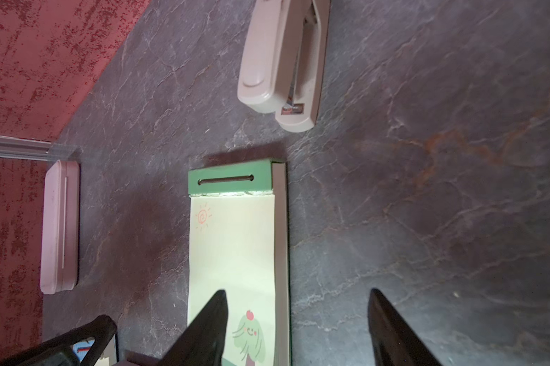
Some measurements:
Query: If this image were a map with north pointing up, which of the green strip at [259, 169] or the beige stapler would lie further north?
Result: The beige stapler.
Query: If a rail moved the gripper sideways until it reached the pale green page, would it carry the gripper right or left in the camera image?
Result: Left.
Query: Cropping slivers off the image's upper edge, which object is lost sooner, the pale green page or the beige stapler?
Result: The beige stapler.
